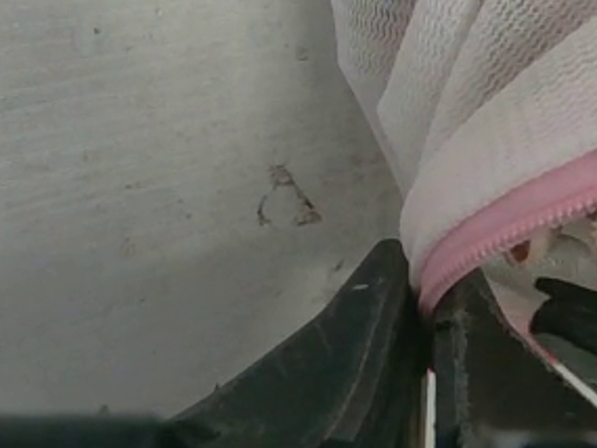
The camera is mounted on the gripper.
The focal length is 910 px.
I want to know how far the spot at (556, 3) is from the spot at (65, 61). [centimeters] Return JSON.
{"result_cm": 8.2}

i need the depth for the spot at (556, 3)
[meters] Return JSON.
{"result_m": 0.106}

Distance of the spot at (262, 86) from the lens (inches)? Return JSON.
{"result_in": 6.6}

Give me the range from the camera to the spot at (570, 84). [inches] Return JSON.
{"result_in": 3.9}

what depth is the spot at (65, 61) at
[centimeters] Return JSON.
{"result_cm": 15.2}

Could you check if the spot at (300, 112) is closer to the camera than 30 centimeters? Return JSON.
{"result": true}

